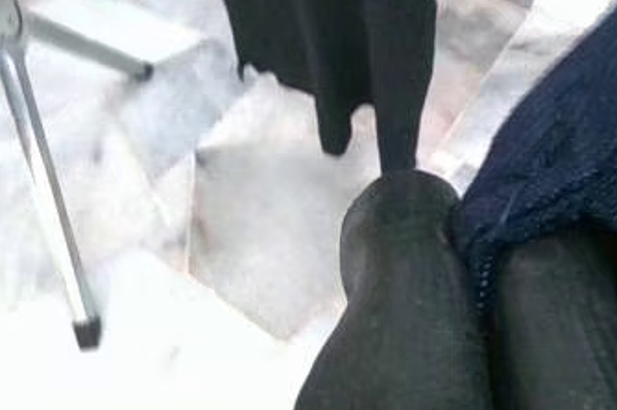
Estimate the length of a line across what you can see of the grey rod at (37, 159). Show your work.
Actual size: about 30.7 cm
Endpoints: (5, 48), (86, 324)
Apparent size = sqrt((86 - 5)^2 + (324 - 48)^2) = 288 px
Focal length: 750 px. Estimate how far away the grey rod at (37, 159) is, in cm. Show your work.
Distance = focal length * actual size / apparent size = 750 * 30.7 / 288 = 79.9 cm
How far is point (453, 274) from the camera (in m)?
0.070
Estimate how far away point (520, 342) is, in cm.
6.4
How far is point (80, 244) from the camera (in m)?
0.915
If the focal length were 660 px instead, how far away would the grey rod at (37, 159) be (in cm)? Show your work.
Distance = focal length * actual size / apparent size = 660 * 30.7 / 288 = 70.4 cm
